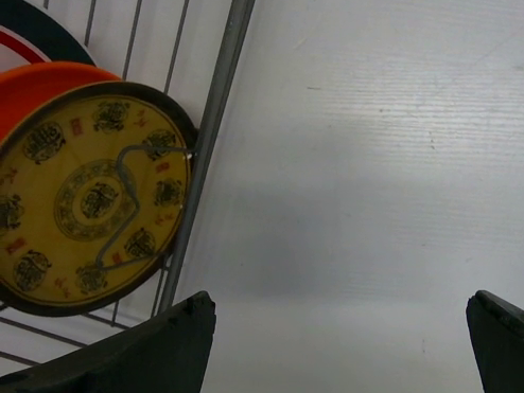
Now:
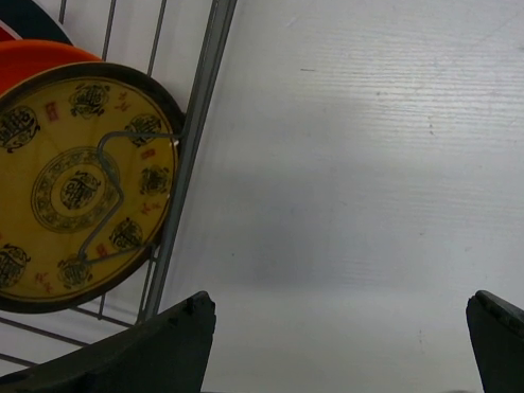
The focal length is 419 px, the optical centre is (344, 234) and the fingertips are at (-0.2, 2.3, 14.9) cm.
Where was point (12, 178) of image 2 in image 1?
[37, 188]
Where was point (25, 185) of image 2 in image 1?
[50, 195]
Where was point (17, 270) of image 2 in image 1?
[38, 275]
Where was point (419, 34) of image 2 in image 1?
[420, 54]
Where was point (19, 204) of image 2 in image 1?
[43, 213]
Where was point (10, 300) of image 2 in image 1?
[31, 303]
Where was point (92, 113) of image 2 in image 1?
[113, 129]
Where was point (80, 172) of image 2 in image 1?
[99, 183]
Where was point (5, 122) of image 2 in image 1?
[35, 136]
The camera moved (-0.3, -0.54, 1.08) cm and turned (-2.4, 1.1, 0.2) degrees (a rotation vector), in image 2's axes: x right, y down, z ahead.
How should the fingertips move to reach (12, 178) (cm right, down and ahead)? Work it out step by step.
Match in image 1: (37, 188)
Lens distortion: too large to triangulate
Estimated depth ≈ 20.1 cm
Right of the camera ≈ -16.2 cm
Down from the camera ≈ -2.8 cm
Offset = (right, down, depth) - fingertips = (-16.2, -2.8, 20.1) - (-0.2, 2.3, 14.9) = (-16.0, -5.1, 5.2) cm
Between the fingers? no
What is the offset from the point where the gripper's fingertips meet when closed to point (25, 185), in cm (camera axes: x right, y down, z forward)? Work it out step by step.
Match in image 1: (50, 195)
Lens distortion: too large to triangulate
Estimated depth ≈ 20.9 cm
Right of the camera ≈ -16.2 cm
Down from the camera ≈ -2.5 cm
Offset = (right, down, depth) - fingertips = (-16.2, -2.5, 20.9) - (-0.2, 2.3, 14.9) = (-16.0, -4.8, 6.0) cm
Between the fingers? no
